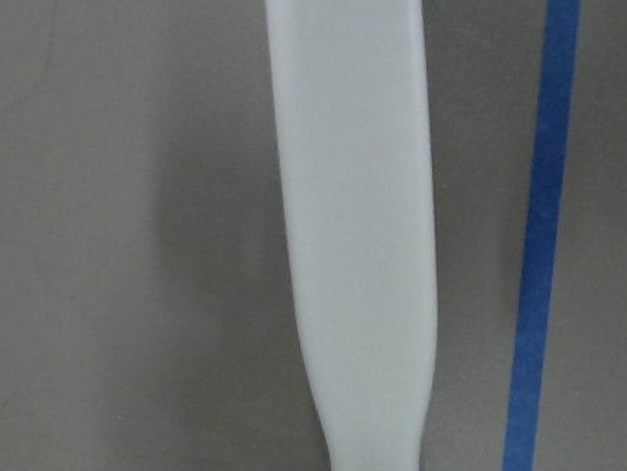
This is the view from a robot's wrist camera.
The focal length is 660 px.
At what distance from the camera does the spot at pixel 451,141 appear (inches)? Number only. 8.6
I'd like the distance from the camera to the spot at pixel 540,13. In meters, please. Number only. 0.210
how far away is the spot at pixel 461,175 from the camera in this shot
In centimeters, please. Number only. 21.9
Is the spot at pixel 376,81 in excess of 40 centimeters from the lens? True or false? False.
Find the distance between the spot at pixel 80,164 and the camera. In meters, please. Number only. 0.232
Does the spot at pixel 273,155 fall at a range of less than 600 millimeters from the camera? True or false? True.
